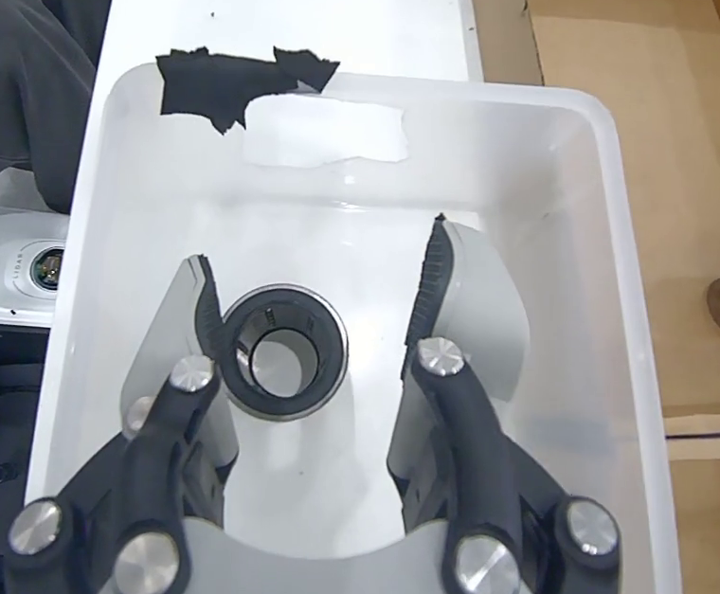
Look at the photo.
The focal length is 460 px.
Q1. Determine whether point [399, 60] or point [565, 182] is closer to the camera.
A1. Point [565, 182]

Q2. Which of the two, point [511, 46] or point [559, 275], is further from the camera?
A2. Point [511, 46]

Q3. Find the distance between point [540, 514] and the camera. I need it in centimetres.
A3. 7.8 centimetres

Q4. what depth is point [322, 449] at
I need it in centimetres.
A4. 23.5 centimetres

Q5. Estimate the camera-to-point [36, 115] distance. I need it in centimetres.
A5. 38.3 centimetres

